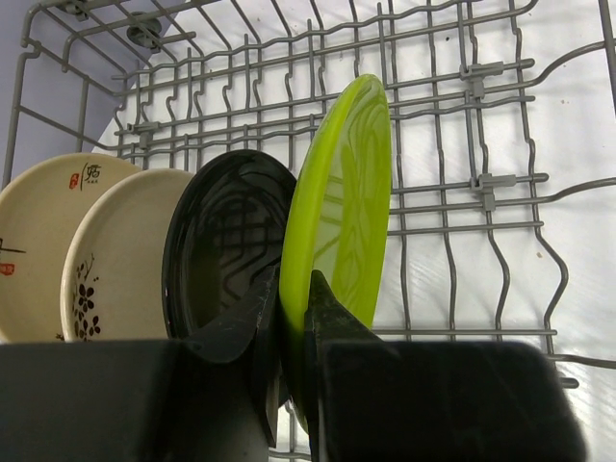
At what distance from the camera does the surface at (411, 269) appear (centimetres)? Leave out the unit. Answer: 26.8
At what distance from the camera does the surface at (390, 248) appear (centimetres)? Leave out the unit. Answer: 27.4
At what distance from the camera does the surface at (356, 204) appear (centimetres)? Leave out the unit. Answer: 20.1
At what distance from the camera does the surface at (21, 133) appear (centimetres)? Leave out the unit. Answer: 32.8
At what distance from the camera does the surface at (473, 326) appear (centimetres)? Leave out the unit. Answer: 25.0
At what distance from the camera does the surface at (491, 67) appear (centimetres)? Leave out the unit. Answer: 26.9
